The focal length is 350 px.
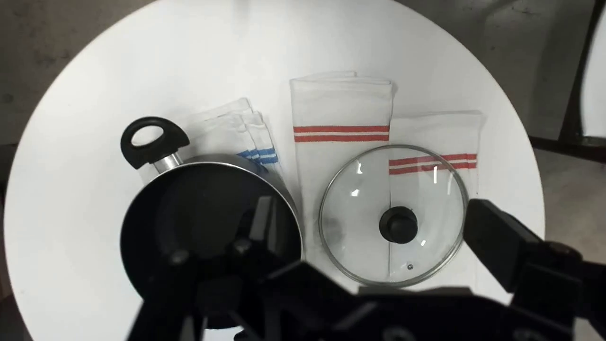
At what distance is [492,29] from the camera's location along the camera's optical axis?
49.98 inches

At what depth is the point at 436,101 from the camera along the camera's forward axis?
1.794 feet

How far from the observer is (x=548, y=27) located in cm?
127.3

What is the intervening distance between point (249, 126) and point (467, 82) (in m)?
0.347

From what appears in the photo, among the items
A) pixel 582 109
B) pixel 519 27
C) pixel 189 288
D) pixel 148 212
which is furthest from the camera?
pixel 519 27

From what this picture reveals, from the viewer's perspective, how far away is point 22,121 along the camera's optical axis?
4.048 ft

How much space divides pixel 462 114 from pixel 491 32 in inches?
37.34

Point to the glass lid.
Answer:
[393,215]

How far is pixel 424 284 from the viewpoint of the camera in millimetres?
618

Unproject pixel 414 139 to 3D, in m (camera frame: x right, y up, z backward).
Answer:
(0.178, 0.053, -0.555)

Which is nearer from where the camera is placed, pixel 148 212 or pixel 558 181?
pixel 148 212

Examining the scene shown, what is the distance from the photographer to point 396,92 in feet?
1.780

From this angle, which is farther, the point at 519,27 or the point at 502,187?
the point at 519,27

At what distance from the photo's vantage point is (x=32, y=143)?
21.43 inches

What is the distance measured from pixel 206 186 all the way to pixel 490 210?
481 mm

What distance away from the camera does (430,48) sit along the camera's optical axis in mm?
530

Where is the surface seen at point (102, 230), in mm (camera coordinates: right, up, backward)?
(-335, -98, -579)

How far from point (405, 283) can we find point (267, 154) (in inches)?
13.13
